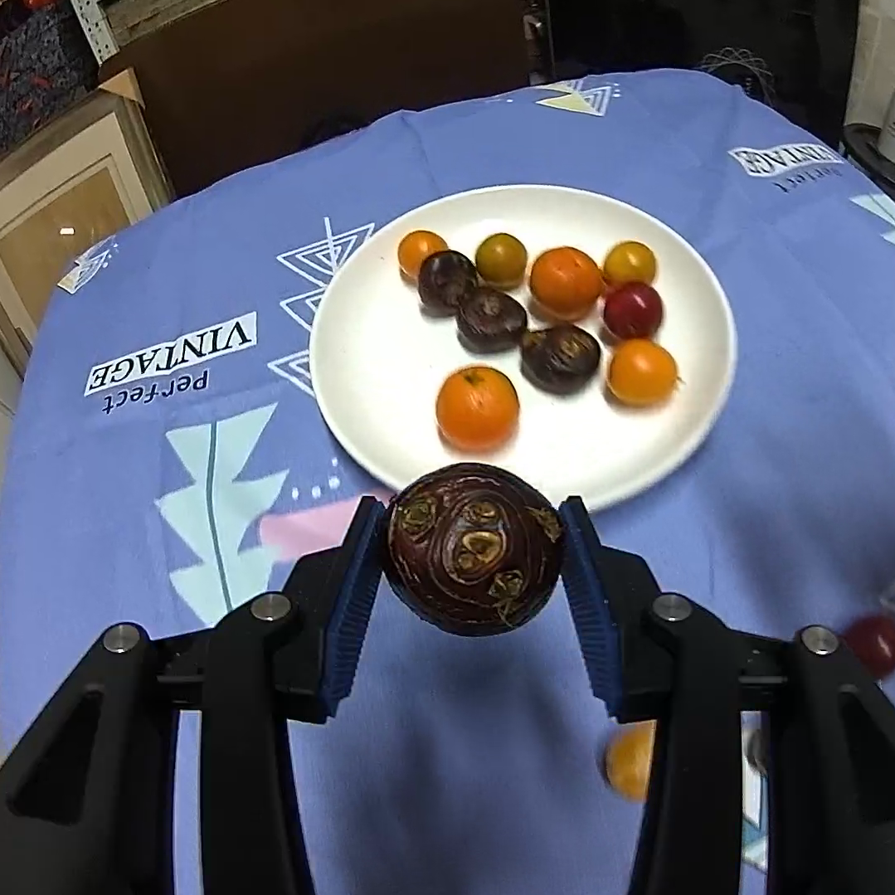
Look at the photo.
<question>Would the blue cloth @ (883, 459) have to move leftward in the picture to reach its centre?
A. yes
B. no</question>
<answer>A</answer>
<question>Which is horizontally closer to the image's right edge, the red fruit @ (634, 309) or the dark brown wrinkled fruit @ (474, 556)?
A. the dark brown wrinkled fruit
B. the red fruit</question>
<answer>B</answer>
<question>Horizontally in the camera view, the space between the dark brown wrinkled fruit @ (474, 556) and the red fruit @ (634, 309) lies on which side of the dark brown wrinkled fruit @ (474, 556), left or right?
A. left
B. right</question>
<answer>B</answer>
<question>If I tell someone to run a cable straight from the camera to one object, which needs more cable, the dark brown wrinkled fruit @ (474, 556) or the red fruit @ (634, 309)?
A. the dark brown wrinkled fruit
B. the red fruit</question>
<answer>B</answer>
